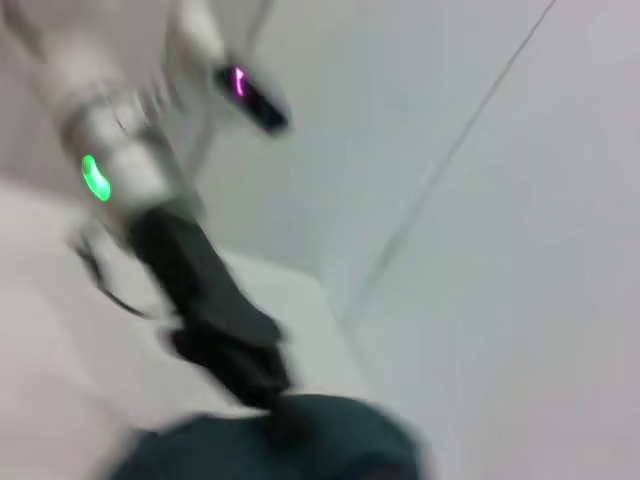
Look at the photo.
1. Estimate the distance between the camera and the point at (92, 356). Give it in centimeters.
56.3 centimetres
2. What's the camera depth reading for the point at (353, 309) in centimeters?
72.9 centimetres
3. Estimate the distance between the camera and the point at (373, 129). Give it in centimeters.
74.4 centimetres
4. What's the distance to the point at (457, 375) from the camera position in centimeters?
58.0 centimetres
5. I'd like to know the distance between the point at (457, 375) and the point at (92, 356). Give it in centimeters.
34.2 centimetres
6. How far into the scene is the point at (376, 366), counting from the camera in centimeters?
68.1 centimetres
